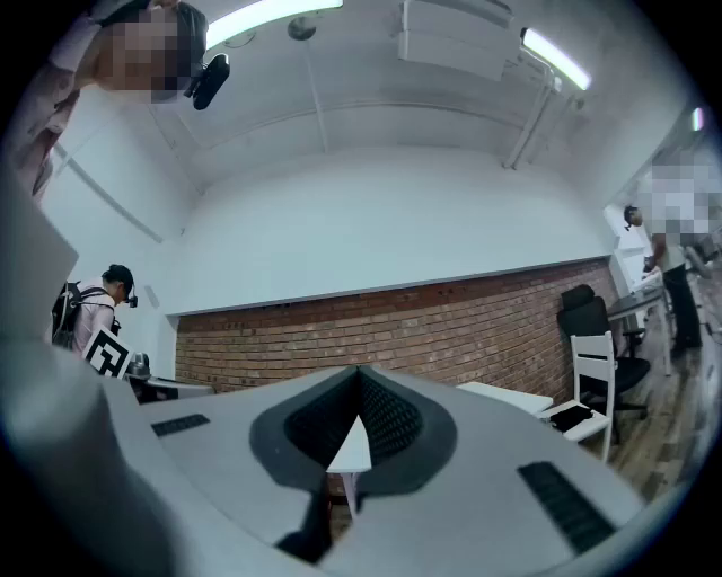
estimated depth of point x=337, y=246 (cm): 111.6
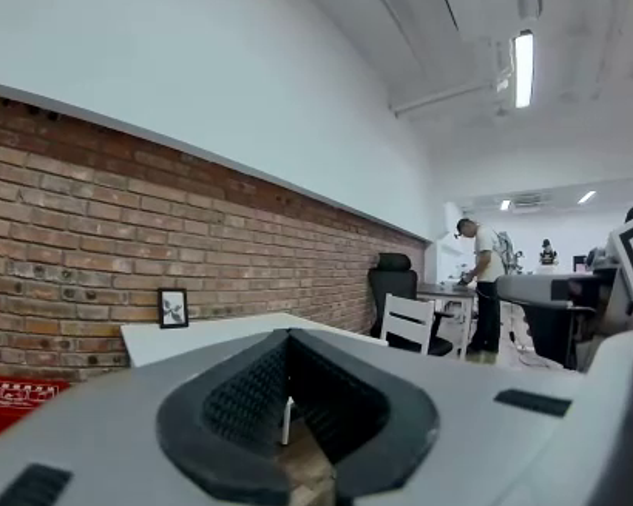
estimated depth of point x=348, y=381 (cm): 7.6
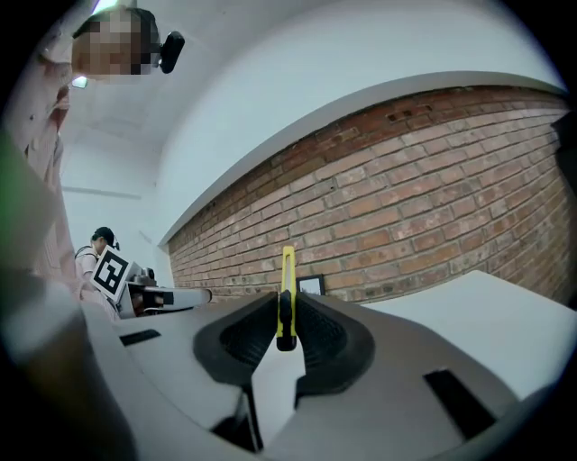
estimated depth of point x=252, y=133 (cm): 50.1
